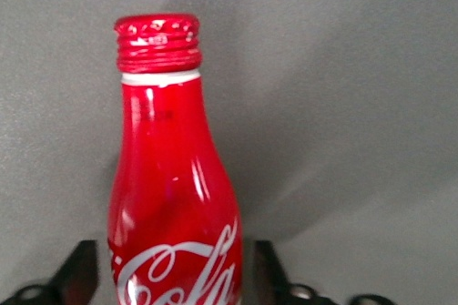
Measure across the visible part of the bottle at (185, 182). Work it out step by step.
True size: about 3.9 cm
Opposite edges: (114, 182), (229, 182)
Apparent size = 229 - 114 = 115 px
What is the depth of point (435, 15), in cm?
14.3
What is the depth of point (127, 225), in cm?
10.9
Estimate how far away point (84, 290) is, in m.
0.128
